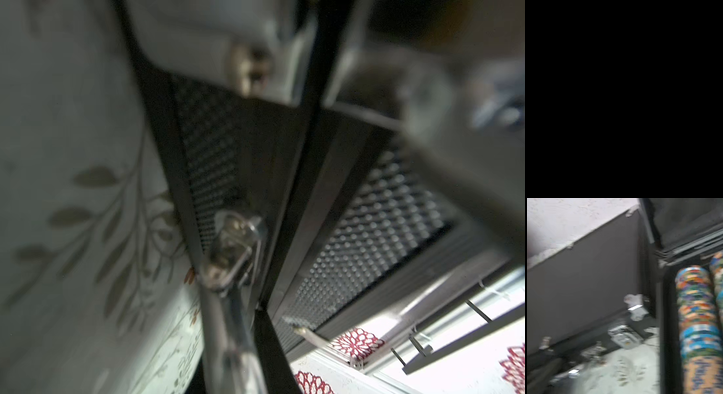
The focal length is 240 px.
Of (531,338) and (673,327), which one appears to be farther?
(531,338)

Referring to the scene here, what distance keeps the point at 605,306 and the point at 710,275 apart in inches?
5.30

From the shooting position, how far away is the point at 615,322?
0.291m

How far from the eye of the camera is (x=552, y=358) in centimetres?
33.7

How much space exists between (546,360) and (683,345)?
0.197m

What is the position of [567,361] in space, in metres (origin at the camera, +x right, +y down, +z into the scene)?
(-0.072, 0.080, 0.333)

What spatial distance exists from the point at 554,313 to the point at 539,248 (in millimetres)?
424

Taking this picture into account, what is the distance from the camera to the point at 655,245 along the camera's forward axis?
0.307 meters

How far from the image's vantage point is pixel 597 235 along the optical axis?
43.8 centimetres

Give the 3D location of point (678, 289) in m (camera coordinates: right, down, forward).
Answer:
(0.064, -0.007, 0.278)

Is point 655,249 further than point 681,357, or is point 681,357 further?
point 655,249

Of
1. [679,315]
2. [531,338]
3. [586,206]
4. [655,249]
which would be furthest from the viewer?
[586,206]

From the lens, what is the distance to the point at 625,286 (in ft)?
1.012

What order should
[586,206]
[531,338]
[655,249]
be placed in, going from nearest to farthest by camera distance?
[655,249]
[531,338]
[586,206]

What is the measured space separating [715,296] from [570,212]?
47.4cm

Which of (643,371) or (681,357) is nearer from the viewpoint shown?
(681,357)

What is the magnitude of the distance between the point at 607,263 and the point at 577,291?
5.9 cm

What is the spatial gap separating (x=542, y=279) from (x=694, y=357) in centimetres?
33.8

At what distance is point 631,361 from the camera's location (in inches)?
12.52

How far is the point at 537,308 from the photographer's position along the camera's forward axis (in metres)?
0.409

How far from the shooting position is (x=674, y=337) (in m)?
0.252

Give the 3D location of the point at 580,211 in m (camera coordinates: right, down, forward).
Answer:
(-0.105, -0.195, 0.613)

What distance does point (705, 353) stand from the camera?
0.211 meters
